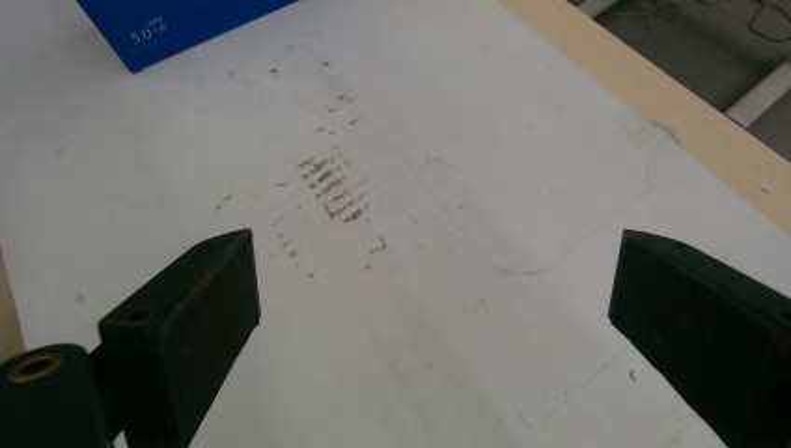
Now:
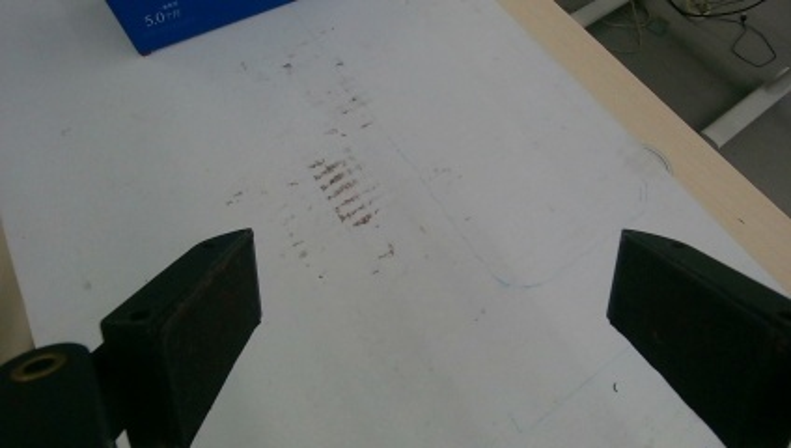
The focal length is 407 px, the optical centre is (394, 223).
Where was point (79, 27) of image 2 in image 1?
[75, 52]
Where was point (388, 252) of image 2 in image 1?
[380, 247]
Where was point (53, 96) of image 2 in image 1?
[49, 118]
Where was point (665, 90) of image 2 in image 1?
[680, 75]
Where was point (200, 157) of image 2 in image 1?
[189, 165]
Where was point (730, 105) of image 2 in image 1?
[753, 84]
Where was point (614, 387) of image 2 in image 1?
[631, 375]
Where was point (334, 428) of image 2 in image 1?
[329, 431]
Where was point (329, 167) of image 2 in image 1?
[317, 165]
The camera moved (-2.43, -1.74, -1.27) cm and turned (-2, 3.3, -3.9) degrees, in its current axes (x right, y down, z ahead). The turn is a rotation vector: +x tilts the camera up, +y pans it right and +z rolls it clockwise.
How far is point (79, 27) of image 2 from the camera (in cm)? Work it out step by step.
Same point in image 1: (75, 52)
Lens distortion: small
With the camera's turn undone = (75, 52) rotated by (2, -3.3, 3.9) degrees = (43, 2)
Shift in x = 43 − 79 = -36 px
Pixels from centre = 43 − 394 = -351 px
Depth = (focal length × move right − pixels from centre × move ahead) / shift = (407 × (-2.43) − (-351) × (-1.27)) / (-36) = (-989.01 − 445.77) / (-36) = -1434.78 / (-36) = 39.9 cm
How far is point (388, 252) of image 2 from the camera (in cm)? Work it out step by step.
Same point in image 1: (380, 247)
Lens distortion: small
With the camera's turn undone = (380, 247) rotated by (2, -3.3, 3.9) degrees = (355, 231)
Shift in x = 355 − 388 = -33 px
Pixels from centre = 355 − 394 = -39 px
Depth = (focal length × move right − pixels from centre × move ahead) / shift = (407 × (-2.43) − (-39) × (-1.27)) / (-33) = (-989.01 − 49.53) / (-33) = -1038.54 / (-33) = 31.5 cm
